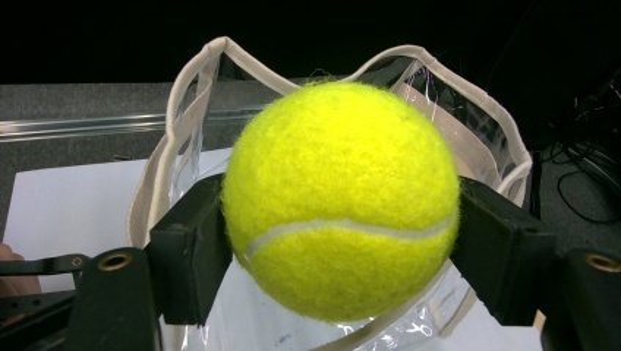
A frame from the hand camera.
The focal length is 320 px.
Operator: Estimate the distance from the camera to the surface at (283, 220).
A) 31 mm B) 67 mm
Robot: B
Operator: Distance from the surface at (88, 116) to the surface at (466, 337)?
A) 2244 mm B) 1352 mm
Robot: B
Operator: I'd like the distance from the camera to the surface at (88, 116).
A) 1171 mm B) 2056 mm
Robot: A
